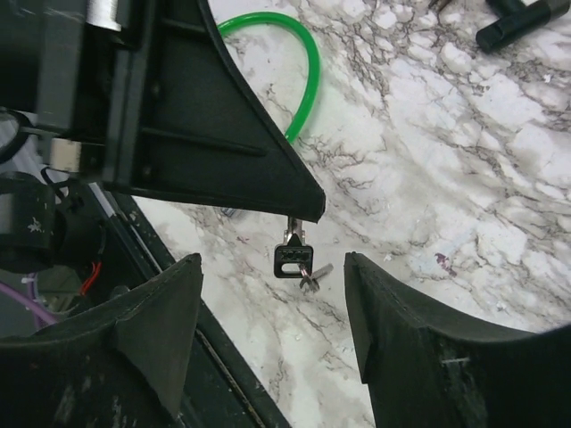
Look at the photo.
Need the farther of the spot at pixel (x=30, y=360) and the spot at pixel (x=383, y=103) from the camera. the spot at pixel (x=383, y=103)
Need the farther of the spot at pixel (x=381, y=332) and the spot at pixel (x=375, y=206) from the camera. the spot at pixel (x=375, y=206)
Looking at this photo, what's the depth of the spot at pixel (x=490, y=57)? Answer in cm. 34.3 cm
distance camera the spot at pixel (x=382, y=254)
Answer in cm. 33.4 cm
